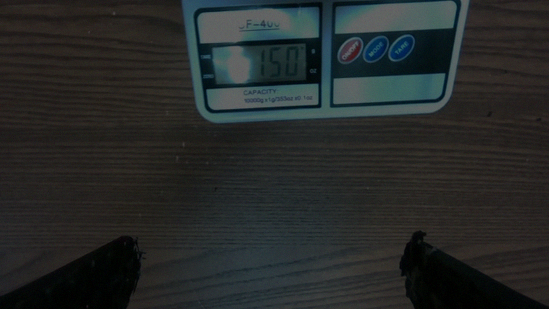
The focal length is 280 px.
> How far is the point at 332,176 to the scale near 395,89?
~6.8 cm
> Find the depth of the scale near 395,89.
~16.3 cm
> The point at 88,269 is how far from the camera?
~7.2 cm
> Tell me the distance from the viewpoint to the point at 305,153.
~18.8 cm
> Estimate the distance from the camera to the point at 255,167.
~19.0 cm
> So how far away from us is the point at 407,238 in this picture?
~20.4 cm
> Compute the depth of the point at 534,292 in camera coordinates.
~21.7 cm
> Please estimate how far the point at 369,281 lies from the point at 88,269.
~19.7 cm
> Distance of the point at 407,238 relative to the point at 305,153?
~10.1 cm
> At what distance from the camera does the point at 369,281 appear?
~21.3 cm
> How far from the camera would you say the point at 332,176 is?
~19.2 cm
